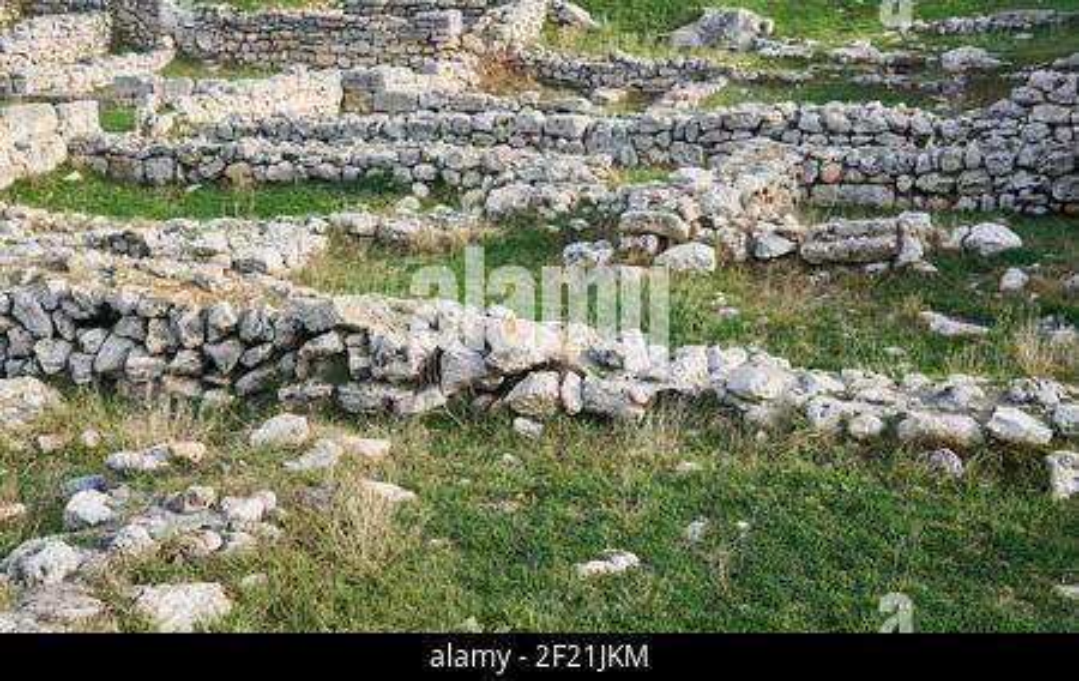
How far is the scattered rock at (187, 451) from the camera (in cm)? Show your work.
Opposite edges: (168, 446), (206, 453)
Actual size ≈ 25.0 cm
Apparent size = √((206 − 168)² + (453 − 446)²) = 39 px
Focal length ≈ 1240 px
Distance from the camera = focal length × actual size / apparent size = 1240 × 25.0 / 39 = 794.9 cm
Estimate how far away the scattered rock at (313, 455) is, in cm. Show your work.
Opposite edges: (291, 470), (335, 440)
Actual size ≈ 33.6 cm
Apparent size = √((335 − 291)² + (470 − 440)²) = 53 px
Distance from the camera = focal length × actual size / apparent size = 1240 × 33.6 / 53 = 786.1 cm
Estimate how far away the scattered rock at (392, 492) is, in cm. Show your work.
Opposite edges: (360, 482), (415, 500)
Actual size ≈ 34.2 cm
Apparent size = √((415 − 360)² + (500 − 482)²) = 58 px
Distance from the camera = focal length × actual size / apparent size = 1240 × 34.2 / 58 = 731.2 cm
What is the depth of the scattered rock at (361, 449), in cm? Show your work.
Opposite edges: (337, 440), (391, 445)
Actual size ≈ 35.1 cm
Apparent size = √((391 − 337)² + (445 − 440)²) = 54 px
Distance from the camera = focal length × actual size / apparent size = 1240 × 35.1 / 54 = 806.0 cm
